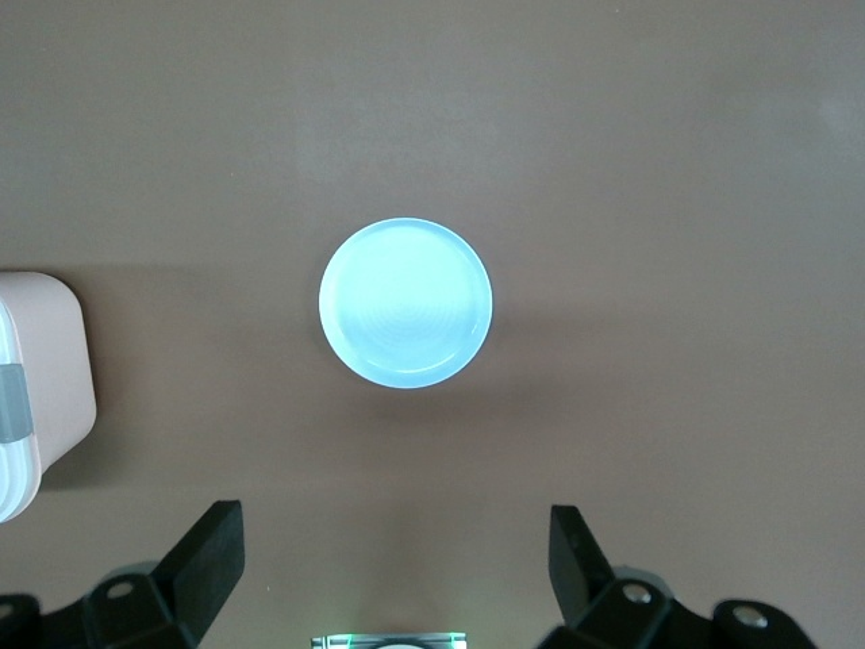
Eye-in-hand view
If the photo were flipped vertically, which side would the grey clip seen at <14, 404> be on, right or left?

left

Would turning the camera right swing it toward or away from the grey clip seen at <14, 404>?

away from

